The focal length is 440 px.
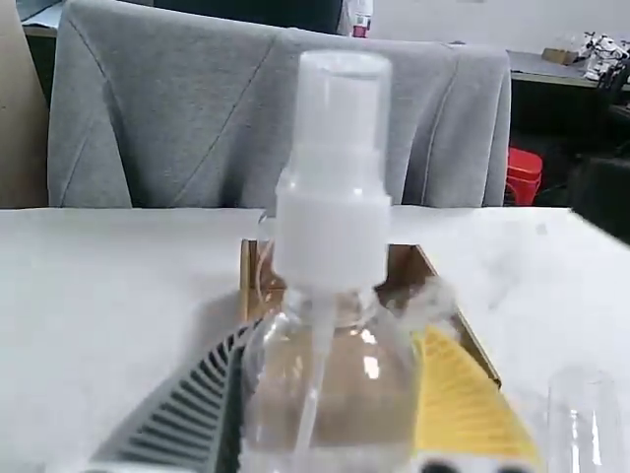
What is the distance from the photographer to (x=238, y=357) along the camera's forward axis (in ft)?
0.343

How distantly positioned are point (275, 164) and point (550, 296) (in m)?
0.315

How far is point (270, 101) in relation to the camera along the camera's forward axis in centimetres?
45.4

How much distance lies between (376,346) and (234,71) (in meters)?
0.391

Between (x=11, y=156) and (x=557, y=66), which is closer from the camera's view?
(x=11, y=156)

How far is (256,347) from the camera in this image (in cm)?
10.2

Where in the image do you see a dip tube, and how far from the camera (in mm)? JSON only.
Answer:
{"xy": [313, 374], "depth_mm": 94}

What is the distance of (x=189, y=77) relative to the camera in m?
0.429

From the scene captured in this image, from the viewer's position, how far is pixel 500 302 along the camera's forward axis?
0.422 m

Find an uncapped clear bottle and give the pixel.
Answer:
(587, 414)

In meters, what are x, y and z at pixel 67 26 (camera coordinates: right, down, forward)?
(-0.224, -0.190, 0.399)

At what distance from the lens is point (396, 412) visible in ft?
0.311

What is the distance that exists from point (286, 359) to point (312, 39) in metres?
0.395

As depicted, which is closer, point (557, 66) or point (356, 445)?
point (356, 445)

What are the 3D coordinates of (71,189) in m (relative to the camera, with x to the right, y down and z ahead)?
(-0.262, -0.052, 0.477)

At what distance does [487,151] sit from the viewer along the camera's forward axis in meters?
0.541

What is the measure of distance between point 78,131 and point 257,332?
428 millimetres

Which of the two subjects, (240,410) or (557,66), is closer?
(240,410)

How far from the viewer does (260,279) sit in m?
0.372
